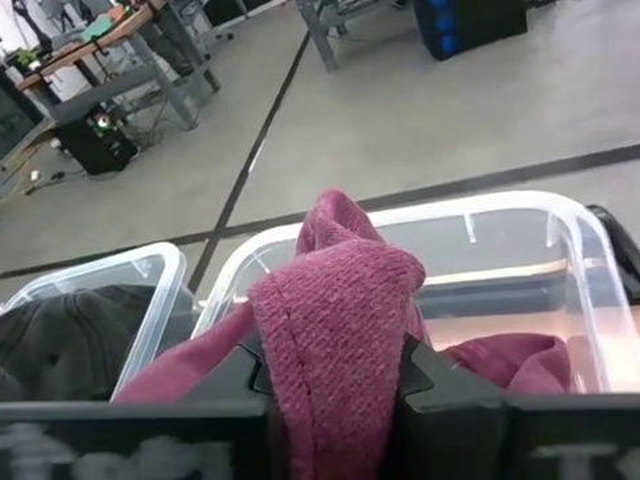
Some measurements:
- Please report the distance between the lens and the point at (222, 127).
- Roughly 3.044 m from the viewpoint.
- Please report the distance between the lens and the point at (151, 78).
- Roughly 3.082 m from the viewpoint.
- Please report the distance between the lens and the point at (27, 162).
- Roughly 4.523 m from the viewpoint.
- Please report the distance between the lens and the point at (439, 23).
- Roughly 2.281 m from the viewpoint.
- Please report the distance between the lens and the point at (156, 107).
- Roughly 3.628 m from the viewpoint.
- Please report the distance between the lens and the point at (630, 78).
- Roughly 1.788 m from the viewpoint.
